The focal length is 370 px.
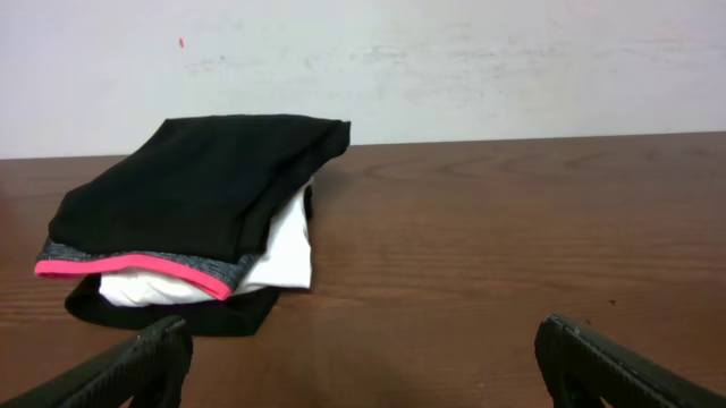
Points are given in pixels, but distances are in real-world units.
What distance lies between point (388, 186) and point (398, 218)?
0.08 meters

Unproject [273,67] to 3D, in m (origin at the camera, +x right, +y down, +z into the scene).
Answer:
(-0.137, -0.205, 0.548)

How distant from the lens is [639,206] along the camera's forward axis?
1.473ft

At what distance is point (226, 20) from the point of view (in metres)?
0.51

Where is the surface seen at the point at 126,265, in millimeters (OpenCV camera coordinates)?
(-176, 45, 269)

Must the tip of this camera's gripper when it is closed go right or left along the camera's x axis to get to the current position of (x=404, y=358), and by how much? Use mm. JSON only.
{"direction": "right", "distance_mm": 30}

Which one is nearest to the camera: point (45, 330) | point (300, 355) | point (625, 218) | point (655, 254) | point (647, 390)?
point (647, 390)

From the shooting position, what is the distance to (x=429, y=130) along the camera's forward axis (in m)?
0.62

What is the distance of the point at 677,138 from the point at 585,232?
1.300ft

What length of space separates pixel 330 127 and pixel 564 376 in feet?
1.14

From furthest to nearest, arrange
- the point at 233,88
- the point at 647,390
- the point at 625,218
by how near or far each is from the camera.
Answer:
the point at 233,88 → the point at 625,218 → the point at 647,390

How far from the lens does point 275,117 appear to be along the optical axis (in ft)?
1.37

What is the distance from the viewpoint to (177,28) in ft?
1.68

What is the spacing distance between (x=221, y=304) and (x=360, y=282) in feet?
0.40

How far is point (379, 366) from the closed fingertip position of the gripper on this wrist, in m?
0.20

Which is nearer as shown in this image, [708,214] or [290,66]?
[708,214]

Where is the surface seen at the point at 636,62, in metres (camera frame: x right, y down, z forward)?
(0.432, -0.227, 0.581)

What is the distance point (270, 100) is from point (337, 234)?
0.28m

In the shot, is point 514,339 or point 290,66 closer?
point 514,339

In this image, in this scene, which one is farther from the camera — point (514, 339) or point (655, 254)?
point (655, 254)

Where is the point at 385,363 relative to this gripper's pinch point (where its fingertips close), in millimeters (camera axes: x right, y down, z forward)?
(15, 84, 177)

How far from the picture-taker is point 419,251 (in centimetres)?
38.4

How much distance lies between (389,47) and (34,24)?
49.1 cm

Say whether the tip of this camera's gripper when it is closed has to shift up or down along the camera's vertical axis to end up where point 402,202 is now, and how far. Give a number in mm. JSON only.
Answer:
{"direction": "up", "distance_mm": 37}

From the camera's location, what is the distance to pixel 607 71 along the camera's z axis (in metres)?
0.58

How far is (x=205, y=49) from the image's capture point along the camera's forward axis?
1.737 feet

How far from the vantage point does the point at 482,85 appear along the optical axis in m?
0.58
